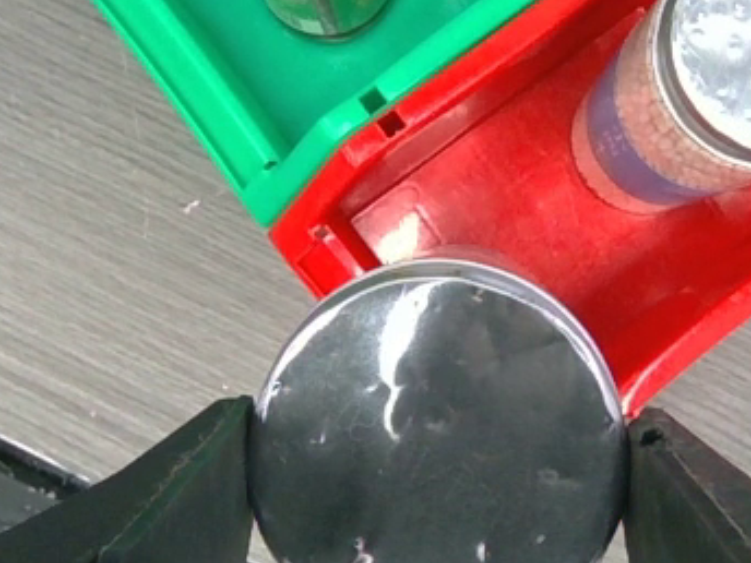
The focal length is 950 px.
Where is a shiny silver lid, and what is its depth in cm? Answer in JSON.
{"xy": [439, 422], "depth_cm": 13.5}
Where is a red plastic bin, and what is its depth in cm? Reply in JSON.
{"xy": [544, 193], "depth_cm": 36.9}
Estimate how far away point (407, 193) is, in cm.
36.8
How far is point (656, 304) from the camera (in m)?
0.37
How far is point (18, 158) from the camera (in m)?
0.37
